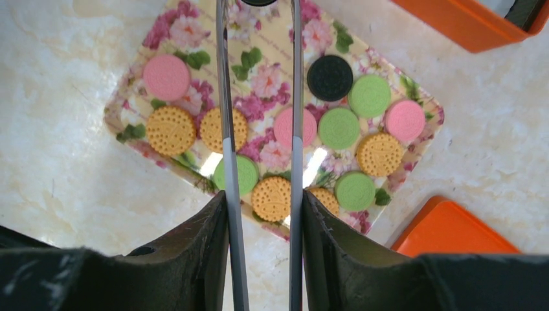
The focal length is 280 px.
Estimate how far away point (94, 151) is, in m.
0.285
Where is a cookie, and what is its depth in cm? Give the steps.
Pixel: (338, 127)
Edge pixels: (338, 107), (338, 149)
Span in pixels = 149 - 107 = 42 px
Real span ≈ 4.4 cm
Depth = focal length × real span / span in pixels = 280 × 4.4 / 42 = 29.3 cm
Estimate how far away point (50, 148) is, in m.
0.280
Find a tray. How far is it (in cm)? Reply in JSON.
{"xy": [265, 81], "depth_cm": 28.4}
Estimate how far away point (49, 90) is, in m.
0.272
